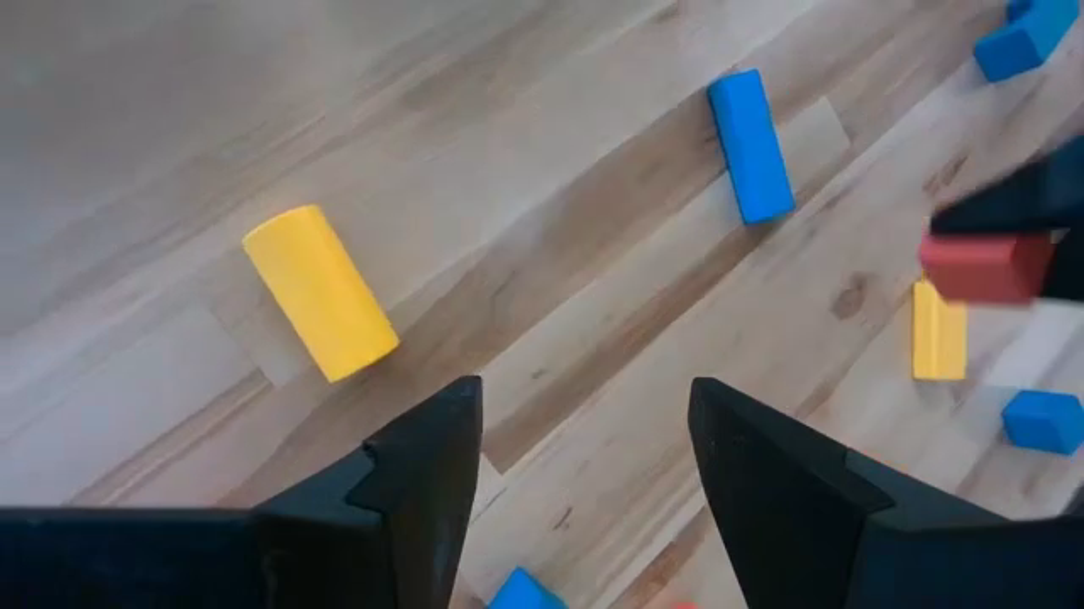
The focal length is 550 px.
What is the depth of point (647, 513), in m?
0.273
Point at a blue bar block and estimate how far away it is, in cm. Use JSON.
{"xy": [1018, 48], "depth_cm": 34.9}
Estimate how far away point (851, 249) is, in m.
0.324
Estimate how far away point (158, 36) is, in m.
0.198
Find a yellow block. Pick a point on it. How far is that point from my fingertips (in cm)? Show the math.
Where the fingertips would meet: pixel (596, 405), depth ≈ 11.0 cm
Yellow block: pixel (295, 247), depth ≈ 19.1 cm
Ahead = object depth - fingertip depth = 19.1 - 11.0 = 8.1 cm
Right of the fingertips ≈ -9.8 cm
Down from the fingertips ≈ -4.1 cm
Total distance = √(ahead² + right² + down²) = √(8.1² + (-9.8)² + (-4.1)²) = 13.4 cm
